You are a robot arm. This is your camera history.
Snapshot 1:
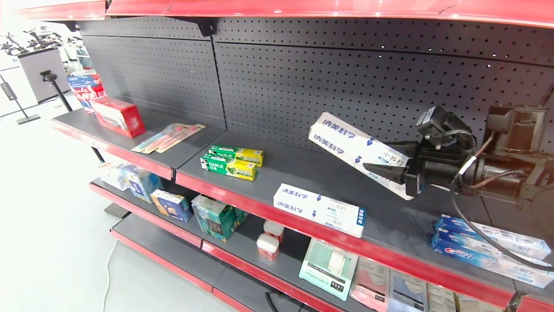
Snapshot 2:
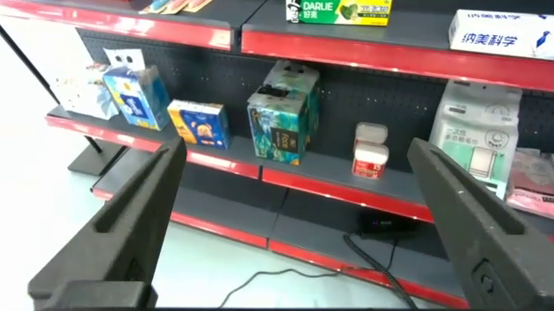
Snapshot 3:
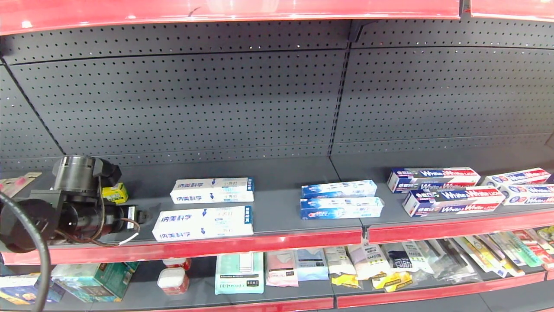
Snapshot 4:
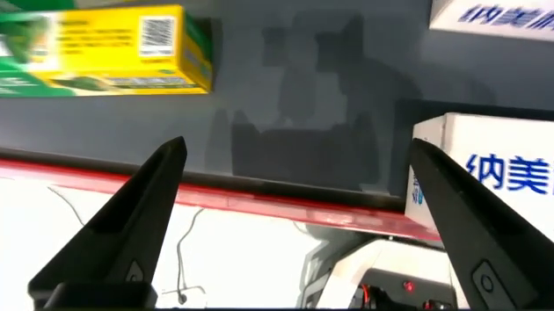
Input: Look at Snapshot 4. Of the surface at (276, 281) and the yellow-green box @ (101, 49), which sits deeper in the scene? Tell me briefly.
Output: I think the surface at (276, 281).
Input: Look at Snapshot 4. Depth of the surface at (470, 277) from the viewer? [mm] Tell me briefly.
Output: About 83mm.
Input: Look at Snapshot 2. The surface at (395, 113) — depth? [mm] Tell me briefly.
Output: Its depth is about 848mm.
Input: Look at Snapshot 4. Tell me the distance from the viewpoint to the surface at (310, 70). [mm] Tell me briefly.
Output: About 183mm.
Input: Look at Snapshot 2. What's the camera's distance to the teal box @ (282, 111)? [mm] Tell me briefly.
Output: Looks like 689mm.
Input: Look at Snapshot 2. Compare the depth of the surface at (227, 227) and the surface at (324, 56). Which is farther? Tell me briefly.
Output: The surface at (227, 227) sits farther back.
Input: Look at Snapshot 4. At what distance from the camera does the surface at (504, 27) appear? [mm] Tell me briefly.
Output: That's 161mm.
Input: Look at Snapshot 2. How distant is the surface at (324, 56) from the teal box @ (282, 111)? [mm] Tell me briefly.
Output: Roughly 205mm in a straight line.
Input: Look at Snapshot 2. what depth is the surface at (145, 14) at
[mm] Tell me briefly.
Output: Roughly 589mm.
